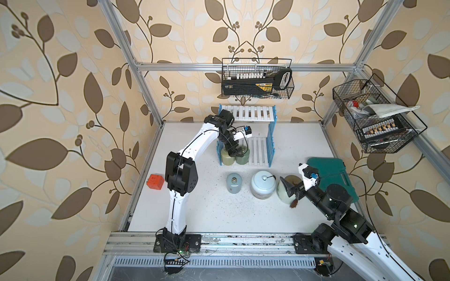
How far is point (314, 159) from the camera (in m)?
0.988
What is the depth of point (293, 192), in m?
0.626
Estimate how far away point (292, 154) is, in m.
1.059
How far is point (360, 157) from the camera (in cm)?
93.5
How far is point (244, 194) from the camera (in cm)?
89.8
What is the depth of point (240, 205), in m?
0.868
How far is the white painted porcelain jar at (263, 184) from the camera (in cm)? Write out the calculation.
Real size ~ 13.5 cm
Opposite edges: (263, 170), (263, 199)
Size in pixels = 199 - 170 = 29 px
Focal length ~ 170 px
Depth = focal length * real size / size in pixels = 170 * 13.5 / 29 = 79.1 cm
